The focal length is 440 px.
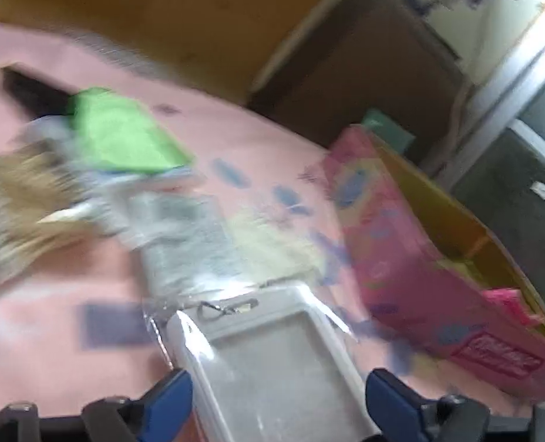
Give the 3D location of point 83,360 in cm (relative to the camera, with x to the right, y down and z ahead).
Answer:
(-7.3, 5.1, 15.0)

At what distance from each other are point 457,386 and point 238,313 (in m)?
0.252

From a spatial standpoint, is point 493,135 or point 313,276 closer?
point 313,276

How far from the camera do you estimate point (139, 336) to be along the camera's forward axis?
0.578 feet

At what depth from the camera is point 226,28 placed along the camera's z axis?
0.506 metres

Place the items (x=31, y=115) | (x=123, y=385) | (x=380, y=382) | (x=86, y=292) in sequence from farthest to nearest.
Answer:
(x=31, y=115) > (x=86, y=292) > (x=123, y=385) > (x=380, y=382)

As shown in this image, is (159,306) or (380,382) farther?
(159,306)

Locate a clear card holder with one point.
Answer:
(276, 378)

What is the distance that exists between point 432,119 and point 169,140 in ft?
1.891

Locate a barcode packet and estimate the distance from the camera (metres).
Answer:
(182,237), 0.226 metres

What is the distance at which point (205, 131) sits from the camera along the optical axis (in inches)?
16.57

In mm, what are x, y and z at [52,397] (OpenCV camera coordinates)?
(-78, 59, 129)

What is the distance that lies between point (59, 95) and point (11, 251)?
0.545 ft

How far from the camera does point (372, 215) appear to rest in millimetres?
382

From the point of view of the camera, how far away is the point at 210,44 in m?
0.514

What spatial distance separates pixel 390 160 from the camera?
23.24 inches

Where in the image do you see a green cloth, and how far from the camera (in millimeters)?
(118, 138), 250 millimeters

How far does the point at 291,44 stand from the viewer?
557 mm

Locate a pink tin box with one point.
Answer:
(423, 255)

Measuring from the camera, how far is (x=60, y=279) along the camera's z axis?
6.76 inches

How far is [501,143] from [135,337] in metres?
0.766
